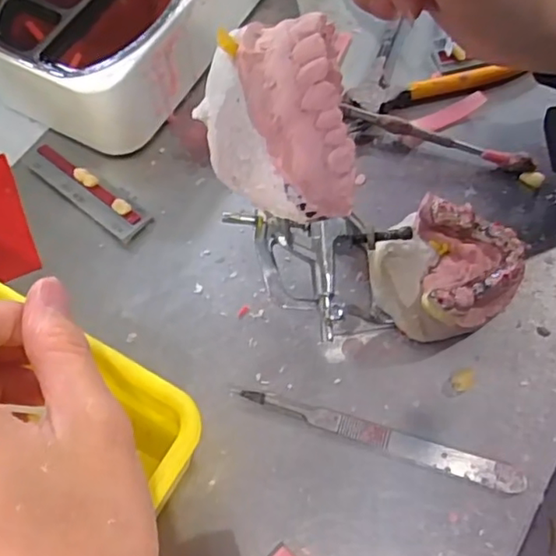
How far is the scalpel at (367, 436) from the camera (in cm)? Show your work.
Opposite edges: (234, 391), (527, 482)
Physical span: about 13.9 cm
Apparent span = sqrt((527 - 234)^2 + (482 - 391)^2) = 307 px
Focal length: about 590 px
Distance from the camera = focal length * physical span / apparent span = 590 * 13.9 / 307 = 26.7 cm
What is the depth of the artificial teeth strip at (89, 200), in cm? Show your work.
Opposite edges: (36, 148), (142, 231)
Physical span: about 7.3 cm
Apparent span = sqrt((142 - 36)^2 + (231 - 148)^2) = 135 px
Distance from the camera = focal length * physical span / apparent span = 590 * 7.3 / 135 = 31.9 cm
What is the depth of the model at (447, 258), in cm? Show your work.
Opposite edges: (403, 333), (510, 228)
Physical span: about 7.3 cm
Apparent span = sqrt((510 - 403)^2 + (333 - 228)^2) = 150 px
Distance from the camera = focal length * physical span / apparent span = 590 * 7.3 / 150 = 28.7 cm
